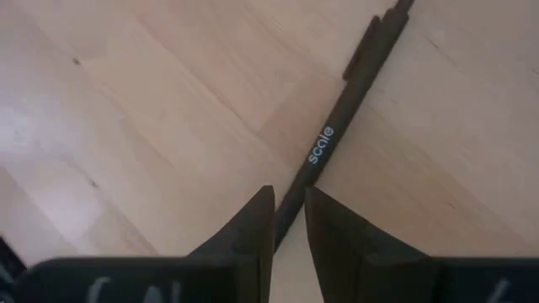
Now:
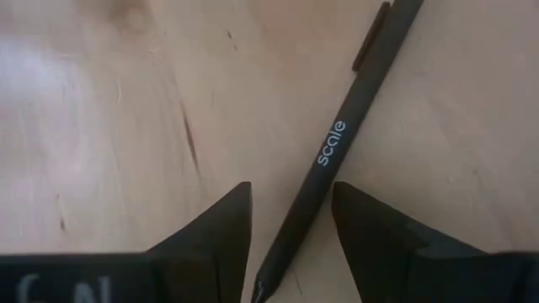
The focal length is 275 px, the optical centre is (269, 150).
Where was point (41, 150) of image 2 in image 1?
[57, 13]
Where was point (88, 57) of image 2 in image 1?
out of view
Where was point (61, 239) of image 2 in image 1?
[103, 63]
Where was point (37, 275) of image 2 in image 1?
on the gripper
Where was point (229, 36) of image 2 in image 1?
out of view
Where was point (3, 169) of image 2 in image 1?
[36, 48]
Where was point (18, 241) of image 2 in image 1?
[74, 89]
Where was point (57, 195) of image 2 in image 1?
[85, 35]
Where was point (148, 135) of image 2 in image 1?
out of view
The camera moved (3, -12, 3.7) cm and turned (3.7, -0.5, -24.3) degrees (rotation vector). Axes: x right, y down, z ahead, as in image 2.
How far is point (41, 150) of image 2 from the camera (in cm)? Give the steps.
Same point in image 1: (57, 13)
Lens distortion: small
With the camera's turn undone = (57, 13) rotated by (-3.7, 0.5, 24.3) degrees = (137, -36)
Shift in y = -36 − 150 = -186 px
Pixels from centre = -36 − 150 = -186 px
Depth = (focal length × move down − pixels from centre × move ahead) ÷ shift = (275 × (-12) − (-186) × 3.7) ÷ (-186) = (-3300 − (-688.2)) ÷ (-186) = -2611.8 ÷ (-186) = 14.0 cm
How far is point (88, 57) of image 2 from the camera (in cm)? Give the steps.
Same point in image 1: out of view, so can't triangulate
Depth ≈ 13.3 cm
